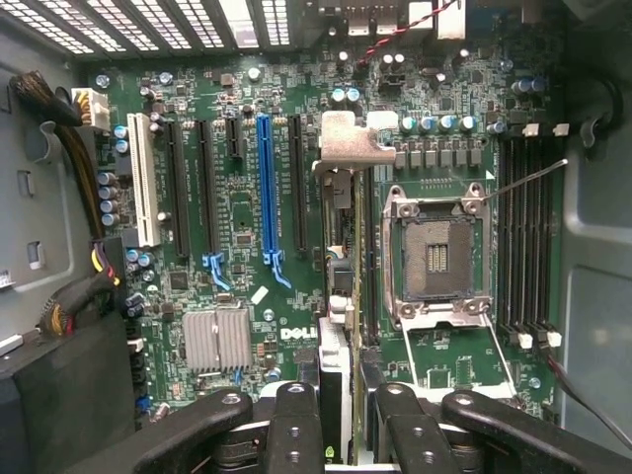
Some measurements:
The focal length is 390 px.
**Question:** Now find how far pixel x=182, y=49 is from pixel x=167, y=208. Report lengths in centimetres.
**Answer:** 10.3 centimetres

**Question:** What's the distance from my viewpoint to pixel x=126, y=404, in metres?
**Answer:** 0.249 metres

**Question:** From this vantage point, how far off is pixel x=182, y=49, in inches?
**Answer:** 9.6 inches

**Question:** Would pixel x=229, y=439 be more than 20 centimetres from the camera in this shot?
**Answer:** No

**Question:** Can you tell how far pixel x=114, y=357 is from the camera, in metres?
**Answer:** 0.234 metres

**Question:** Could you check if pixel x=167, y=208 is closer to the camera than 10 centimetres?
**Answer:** No

